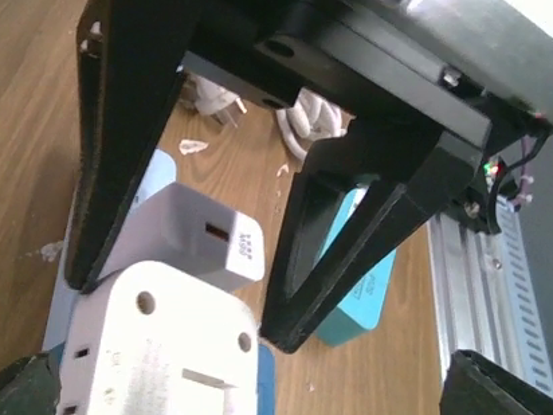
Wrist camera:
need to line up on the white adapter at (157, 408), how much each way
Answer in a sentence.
Move 2.1 cm to the left and 2.8 cm down to align with the white adapter at (157, 408).

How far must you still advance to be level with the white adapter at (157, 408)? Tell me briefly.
Looks like 2.1 cm.

